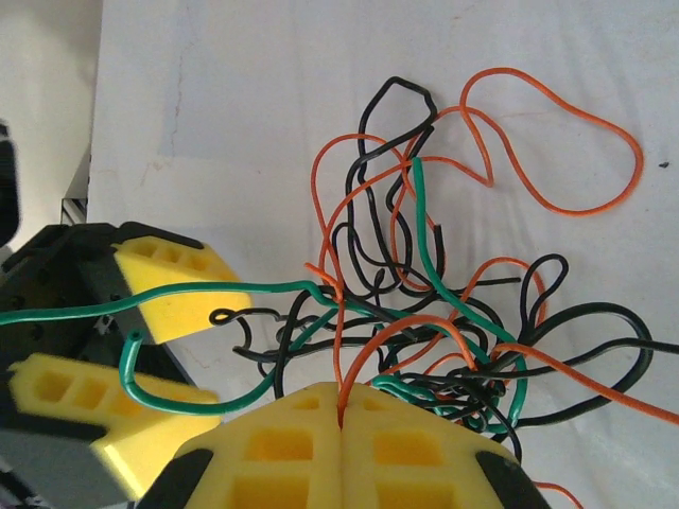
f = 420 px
1. What's the camera depth reading for the surface at (528, 336) (m)?
0.135 m
2. How far does the surface at (489, 326) lie from the point of view of this shot (m)?
0.137 m
3. How far is the surface at (300, 218) from where the picture was taken (m)?
0.231 m
4. Could you estimate how far the surface at (662, 322) is from the camera (m)?
0.122 m
5. the depth at the surface at (644, 204) (m)?
0.123 m
6. Quick one: depth of the surface at (275, 147) (m)?
0.243 m
7. Estimate depth: the surface at (553, 154). Measure in m.
0.140 m
